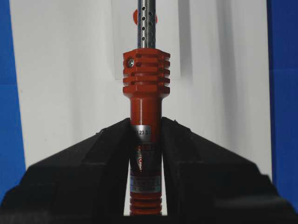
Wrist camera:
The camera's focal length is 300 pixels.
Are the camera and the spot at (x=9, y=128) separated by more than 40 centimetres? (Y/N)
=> N.
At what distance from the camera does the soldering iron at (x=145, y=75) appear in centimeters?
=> About 14.9 centimetres.
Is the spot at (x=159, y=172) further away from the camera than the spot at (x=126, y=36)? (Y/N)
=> N.
